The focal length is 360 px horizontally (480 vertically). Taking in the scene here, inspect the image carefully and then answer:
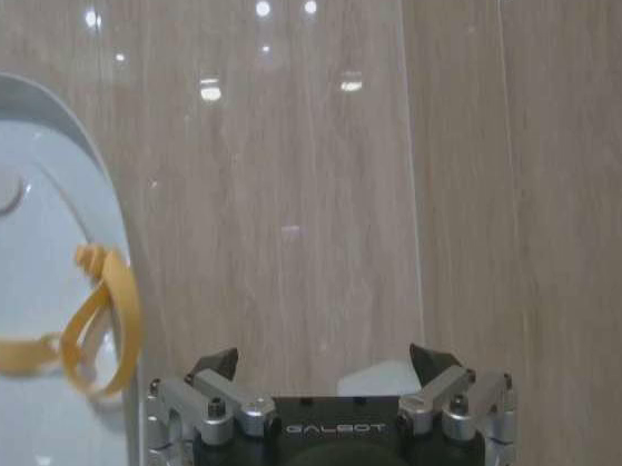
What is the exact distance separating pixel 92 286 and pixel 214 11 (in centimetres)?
51.9

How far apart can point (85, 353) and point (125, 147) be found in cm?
46.9

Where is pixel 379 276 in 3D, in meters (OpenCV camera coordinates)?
(0.117, 0.055, 0.617)

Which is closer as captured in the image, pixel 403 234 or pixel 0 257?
pixel 0 257

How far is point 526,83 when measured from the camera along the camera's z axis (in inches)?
12.91

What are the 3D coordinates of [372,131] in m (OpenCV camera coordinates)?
(0.105, -0.132, 0.628)

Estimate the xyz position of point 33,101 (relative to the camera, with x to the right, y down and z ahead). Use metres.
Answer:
(-0.223, -0.079, 0.291)

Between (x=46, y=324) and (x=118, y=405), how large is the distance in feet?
0.198

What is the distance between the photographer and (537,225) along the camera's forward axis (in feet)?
1.053

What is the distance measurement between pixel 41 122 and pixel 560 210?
42.0 cm

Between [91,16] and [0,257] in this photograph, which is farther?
[91,16]

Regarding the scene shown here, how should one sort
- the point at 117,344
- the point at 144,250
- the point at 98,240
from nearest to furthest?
the point at 117,344, the point at 98,240, the point at 144,250

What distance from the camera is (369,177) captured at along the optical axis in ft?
2.048

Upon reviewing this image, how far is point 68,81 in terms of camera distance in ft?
2.005

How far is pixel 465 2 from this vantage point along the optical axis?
435 mm

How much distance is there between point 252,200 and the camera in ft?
2.022

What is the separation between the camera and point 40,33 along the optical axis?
24.67 inches

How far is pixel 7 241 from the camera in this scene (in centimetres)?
26.8

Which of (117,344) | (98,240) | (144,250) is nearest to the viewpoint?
(117,344)

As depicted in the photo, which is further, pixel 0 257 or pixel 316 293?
pixel 316 293

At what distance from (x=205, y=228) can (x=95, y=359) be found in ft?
1.341

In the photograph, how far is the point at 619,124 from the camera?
0.238 m

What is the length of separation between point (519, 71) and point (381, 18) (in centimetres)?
35.3
